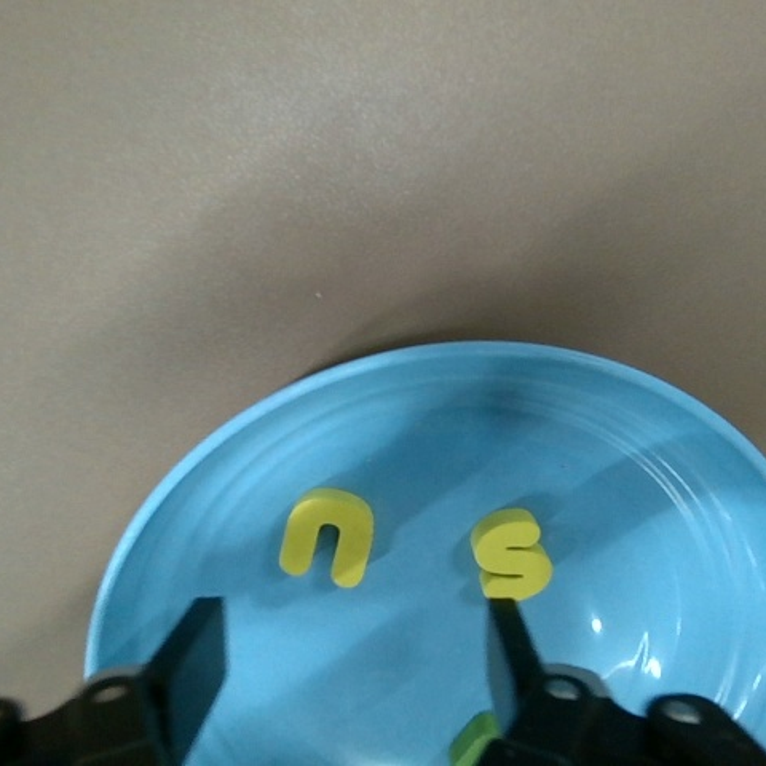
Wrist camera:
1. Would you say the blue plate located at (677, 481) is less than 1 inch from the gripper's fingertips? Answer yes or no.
No.
